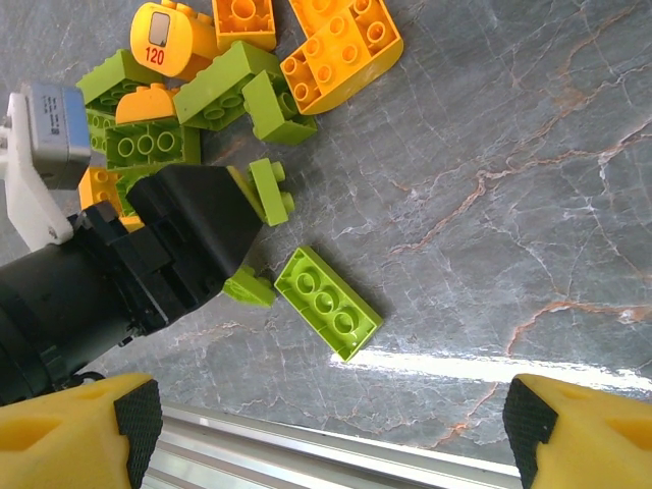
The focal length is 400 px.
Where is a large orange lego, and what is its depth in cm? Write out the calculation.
Location: (357, 46)
Edges: (292, 92), (391, 20)
Apparent size = sqrt((391 - 292)^2 + (92 - 20)^2) = 122 px
True size ≈ 5.9 cm
Distance from the camera = focal length * true size / apparent size = 400 * 5.9 / 122 = 19.3 cm
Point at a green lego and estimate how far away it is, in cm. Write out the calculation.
Location: (322, 297)
Edges: (287, 263), (365, 341)
Apparent size = sqrt((365 - 287)^2 + (341 - 263)^2) = 110 px
True size ≈ 6.4 cm
Distance from the camera = focal length * true size / apparent size = 400 * 6.4 / 110 = 23.3 cm
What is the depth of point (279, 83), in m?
0.218
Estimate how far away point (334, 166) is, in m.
0.228
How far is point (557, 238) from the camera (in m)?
0.173
